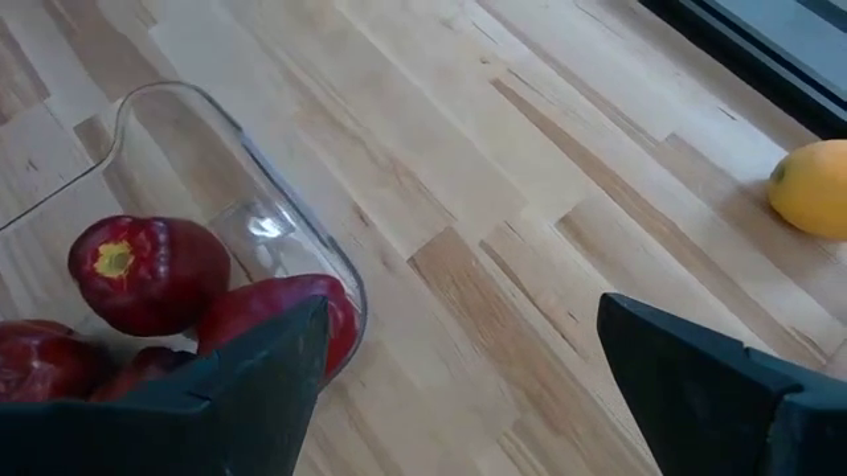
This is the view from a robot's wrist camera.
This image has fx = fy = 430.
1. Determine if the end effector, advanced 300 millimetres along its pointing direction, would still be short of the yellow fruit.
nope
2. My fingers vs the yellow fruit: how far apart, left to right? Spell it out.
right two hundred ten millimetres
